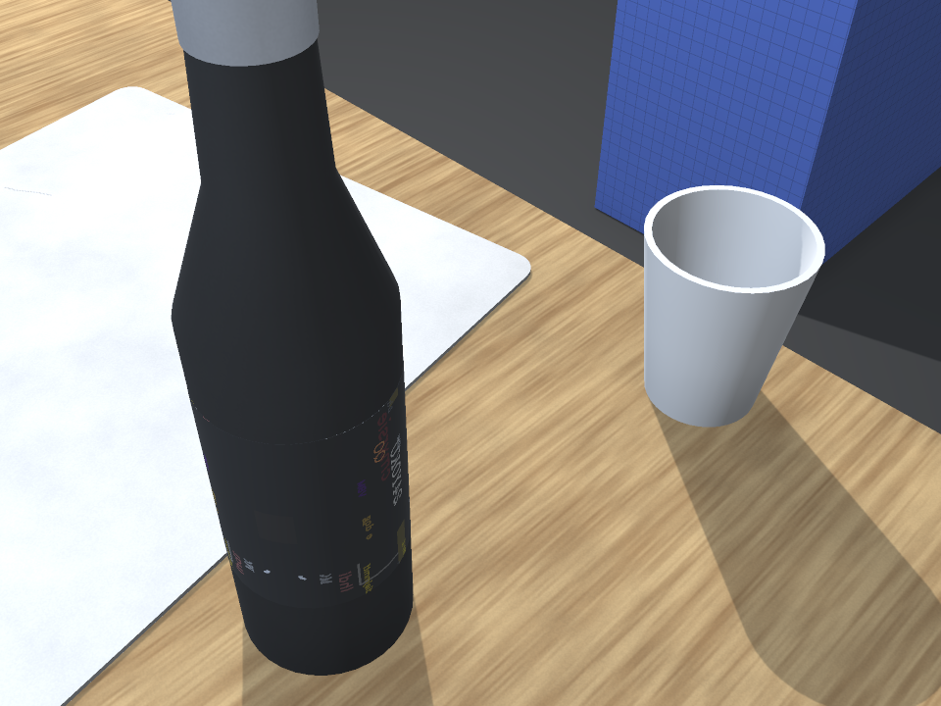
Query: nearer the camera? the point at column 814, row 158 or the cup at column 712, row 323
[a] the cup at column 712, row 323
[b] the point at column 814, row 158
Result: a
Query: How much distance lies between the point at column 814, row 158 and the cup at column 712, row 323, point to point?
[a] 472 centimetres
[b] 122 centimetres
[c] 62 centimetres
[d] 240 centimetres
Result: b
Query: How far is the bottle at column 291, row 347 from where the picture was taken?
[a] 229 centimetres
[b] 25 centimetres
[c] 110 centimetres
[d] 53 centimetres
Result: b
